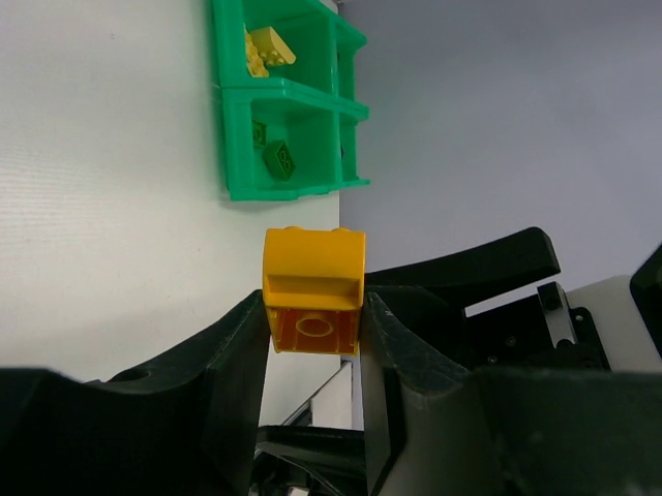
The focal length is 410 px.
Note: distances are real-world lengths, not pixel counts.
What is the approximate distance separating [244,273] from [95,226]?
0.691ft

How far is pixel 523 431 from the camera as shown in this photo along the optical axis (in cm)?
3.1

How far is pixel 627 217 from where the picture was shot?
643 millimetres

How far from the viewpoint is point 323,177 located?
0.576 m

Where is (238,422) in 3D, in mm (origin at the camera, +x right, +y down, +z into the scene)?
(-21, 40, 96)

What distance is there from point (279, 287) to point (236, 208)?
385mm

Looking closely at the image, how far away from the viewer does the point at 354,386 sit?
88.2cm

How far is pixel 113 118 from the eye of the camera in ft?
1.099

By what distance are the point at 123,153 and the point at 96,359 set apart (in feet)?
0.574

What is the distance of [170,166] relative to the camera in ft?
1.290

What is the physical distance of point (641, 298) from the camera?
15.3 cm

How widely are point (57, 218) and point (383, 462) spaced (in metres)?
0.311

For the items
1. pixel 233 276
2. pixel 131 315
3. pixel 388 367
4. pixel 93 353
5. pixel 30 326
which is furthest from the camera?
pixel 233 276

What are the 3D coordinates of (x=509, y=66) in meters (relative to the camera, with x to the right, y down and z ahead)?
(0.310, -0.319, 0.680)

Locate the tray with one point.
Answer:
(295, 188)

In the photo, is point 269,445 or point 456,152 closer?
point 269,445

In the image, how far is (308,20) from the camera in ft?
1.733

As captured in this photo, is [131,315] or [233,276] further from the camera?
[233,276]
